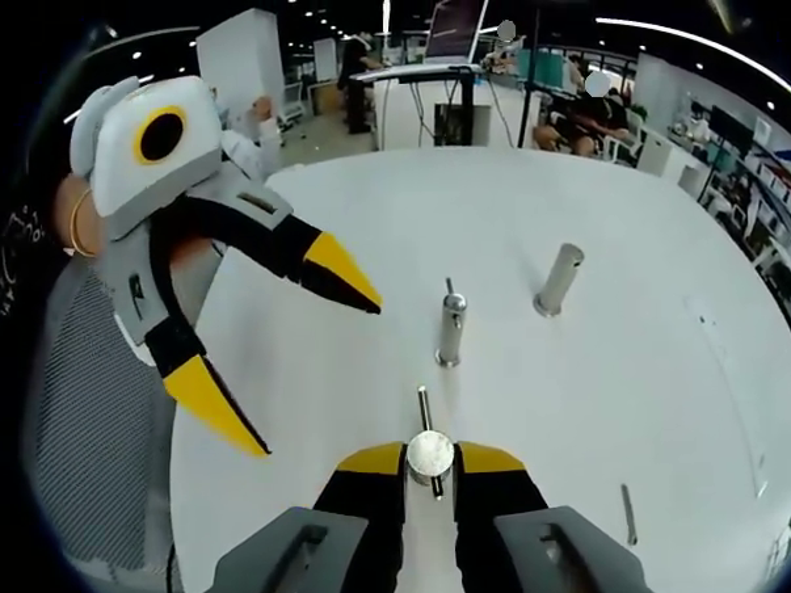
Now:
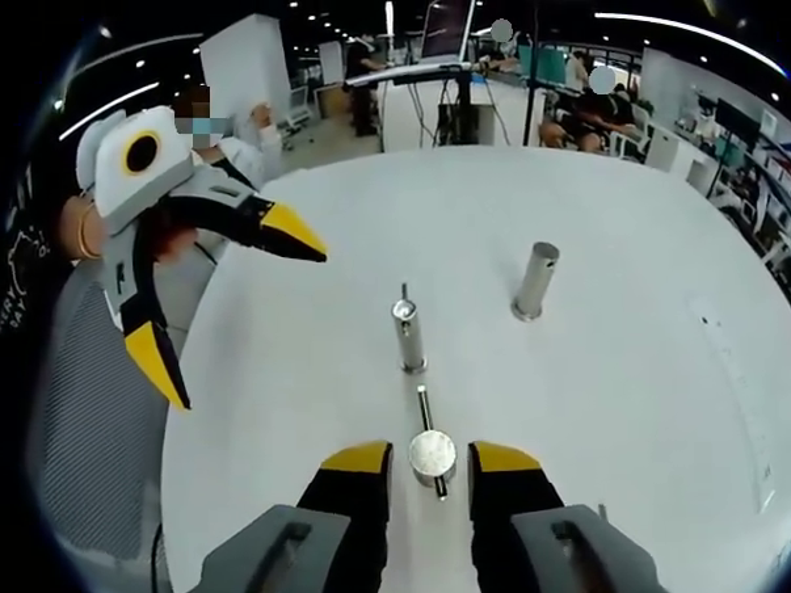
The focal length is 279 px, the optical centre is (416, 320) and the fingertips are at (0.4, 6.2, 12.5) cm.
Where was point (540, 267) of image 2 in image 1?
[566, 267]
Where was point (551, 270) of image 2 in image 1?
[576, 270]
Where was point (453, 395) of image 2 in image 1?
[481, 391]
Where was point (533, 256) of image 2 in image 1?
[560, 256]
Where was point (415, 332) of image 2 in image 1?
[462, 325]
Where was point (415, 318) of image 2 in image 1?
[464, 311]
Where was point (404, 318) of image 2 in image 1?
[456, 310]
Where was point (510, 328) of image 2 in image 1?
[535, 324]
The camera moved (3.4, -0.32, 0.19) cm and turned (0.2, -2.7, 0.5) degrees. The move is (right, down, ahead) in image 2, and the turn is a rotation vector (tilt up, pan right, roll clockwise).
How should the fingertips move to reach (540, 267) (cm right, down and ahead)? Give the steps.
Match in image 1: (566, 267)
Lens distortion: too large to triangulate
Depth ≈ 17.3 cm
Right of the camera ≈ 8.4 cm
Down from the camera ≈ -3.6 cm
Offset = (right, down, depth) - fingertips = (8.4, -3.6, 17.3) - (0.4, 6.2, 12.5) = (8.0, -9.8, 4.8) cm
Between the fingers? no
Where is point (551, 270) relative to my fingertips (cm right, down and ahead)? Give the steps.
Match in image 1: (576, 270)
Lens distortion: too large to triangulate
Depth ≈ 17.3 cm
Right of the camera ≈ 9.3 cm
Down from the camera ≈ -3.4 cm
Offset = (right, down, depth) - fingertips = (9.3, -3.4, 17.3) - (0.4, 6.2, 12.5) = (8.9, -9.6, 4.8) cm
Between the fingers? no
